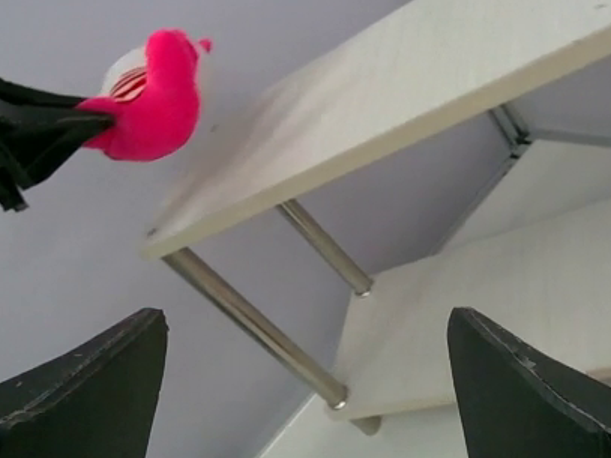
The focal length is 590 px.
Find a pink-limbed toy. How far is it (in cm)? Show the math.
Location: (152, 92)
Opposite edges: (130, 160), (150, 37)
Size in the image = sqrt((150 - 130)**2 + (160 - 37)**2) = 125 px
Real size ~ 9.7 cm
Distance = focal length * real size / size in the image = 590 * 9.7 / 125 = 45.8 cm
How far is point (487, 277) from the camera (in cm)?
63.6
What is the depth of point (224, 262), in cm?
76.3
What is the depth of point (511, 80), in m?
0.318
